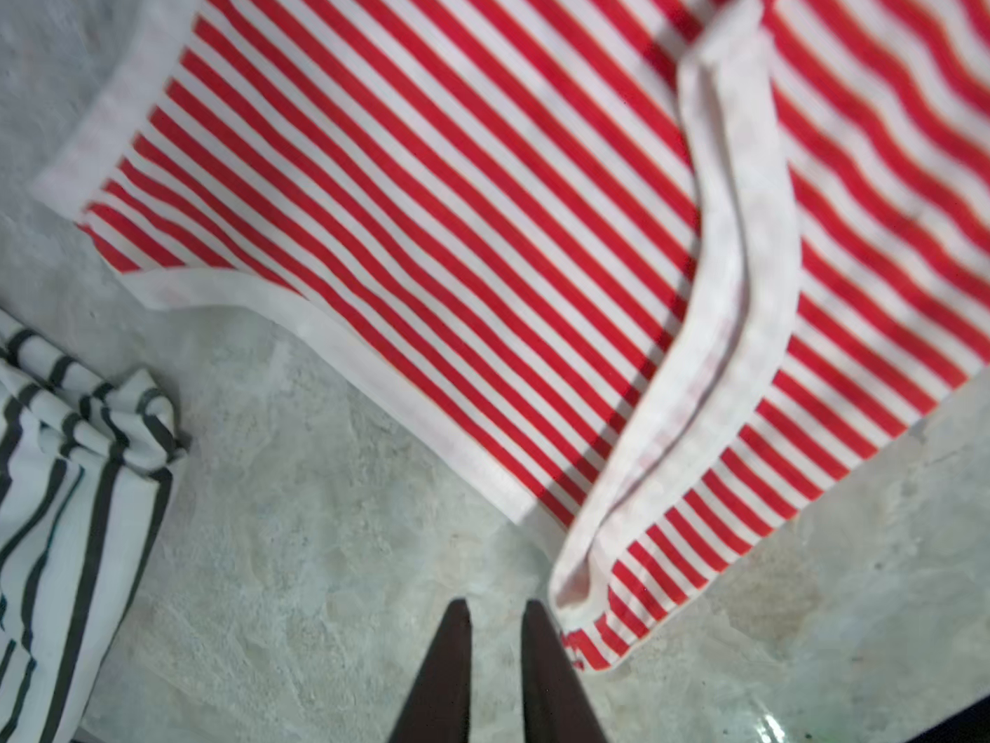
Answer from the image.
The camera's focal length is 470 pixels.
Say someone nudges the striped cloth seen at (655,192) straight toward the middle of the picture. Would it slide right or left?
left
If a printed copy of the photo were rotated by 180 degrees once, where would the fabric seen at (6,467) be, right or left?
right
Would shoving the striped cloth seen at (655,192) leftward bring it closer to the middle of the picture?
yes
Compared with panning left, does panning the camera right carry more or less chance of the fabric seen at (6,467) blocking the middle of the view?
less
